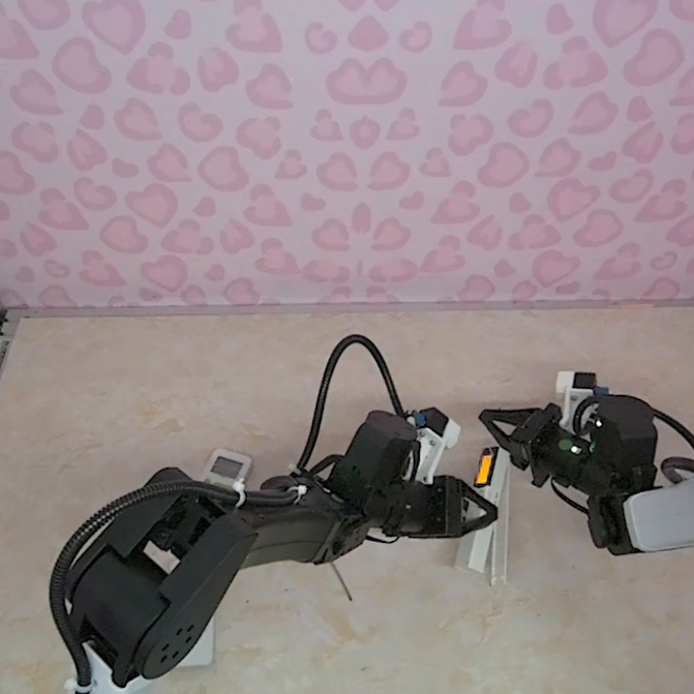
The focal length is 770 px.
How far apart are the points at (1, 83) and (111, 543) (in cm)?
68.2
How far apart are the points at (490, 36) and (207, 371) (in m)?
0.594
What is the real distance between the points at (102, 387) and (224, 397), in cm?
18.3
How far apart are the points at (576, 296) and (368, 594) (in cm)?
62.7
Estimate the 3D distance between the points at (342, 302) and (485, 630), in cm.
57.0
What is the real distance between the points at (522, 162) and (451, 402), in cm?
34.9
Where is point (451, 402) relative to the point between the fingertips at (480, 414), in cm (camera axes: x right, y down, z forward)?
-1.6, -1.0, 12.4
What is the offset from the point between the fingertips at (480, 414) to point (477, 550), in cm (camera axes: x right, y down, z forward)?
-2.4, 15.3, -10.0
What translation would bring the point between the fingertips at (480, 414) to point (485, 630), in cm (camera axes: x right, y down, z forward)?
-1.3, 24.7, -9.2
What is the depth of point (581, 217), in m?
1.140
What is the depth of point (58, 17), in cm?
90.9
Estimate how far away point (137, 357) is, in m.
1.181
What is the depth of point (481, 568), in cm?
89.1
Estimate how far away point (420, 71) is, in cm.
97.5
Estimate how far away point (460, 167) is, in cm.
107.3
